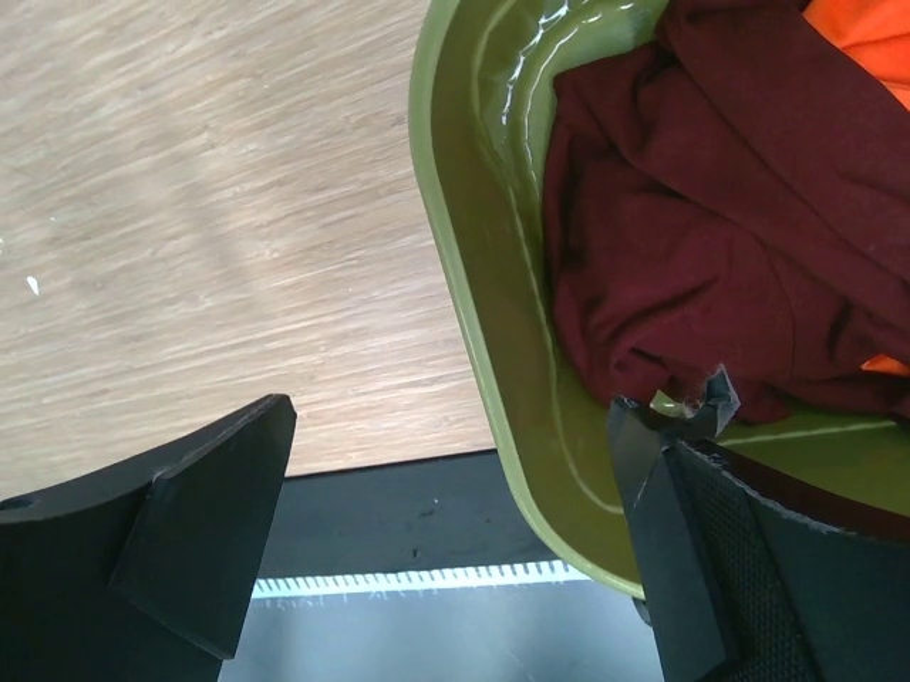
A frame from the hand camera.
The remaining forward travel before the fingers are even with the olive-green tub at column 488, row 57 is 171 mm.
The remaining forward travel before the fingers are even with the orange cloth at column 870, row 29 is 184 mm.
The orange cloth at column 870, row 29 lies to the gripper's right.
Relative to the jaws, the side-to-side position of the olive-green tub at column 488, row 57 is 16 mm to the right.
